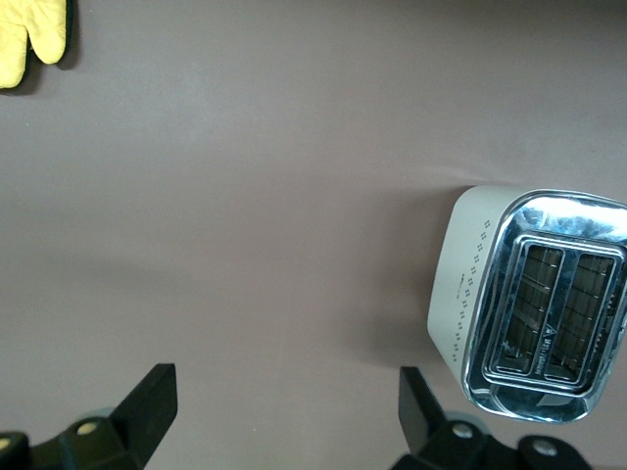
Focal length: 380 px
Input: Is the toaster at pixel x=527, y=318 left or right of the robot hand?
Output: right
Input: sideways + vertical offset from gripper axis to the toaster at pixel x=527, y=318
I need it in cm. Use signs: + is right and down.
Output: 24.8, 6.1
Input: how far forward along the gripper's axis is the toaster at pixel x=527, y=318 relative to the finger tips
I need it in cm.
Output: 24.7
